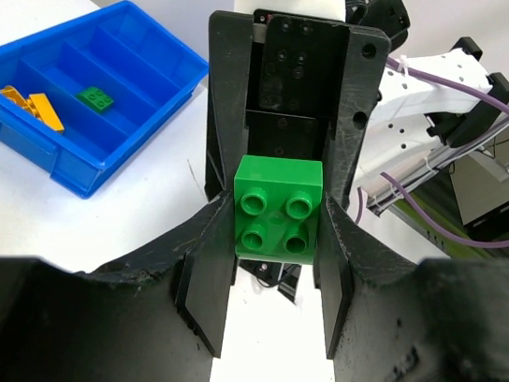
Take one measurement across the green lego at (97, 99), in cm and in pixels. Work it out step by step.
Actual size ≈ 4.3 cm
Endpoints: (84, 91), (108, 107)
Apparent size = √((108 − 84)² + (107 − 91)²) = 29 px
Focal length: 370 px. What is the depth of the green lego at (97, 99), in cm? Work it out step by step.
Depth = focal length × actual size ÷ apparent size = 370 × 4.3 ÷ 29 = 54.9 cm
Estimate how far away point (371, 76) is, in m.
0.184
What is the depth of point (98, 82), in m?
0.584
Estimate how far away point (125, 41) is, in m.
0.709
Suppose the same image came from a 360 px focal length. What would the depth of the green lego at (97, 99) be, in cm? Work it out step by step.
Depth = focal length × actual size ÷ apparent size = 360 × 4.3 ÷ 29 = 53.4 cm
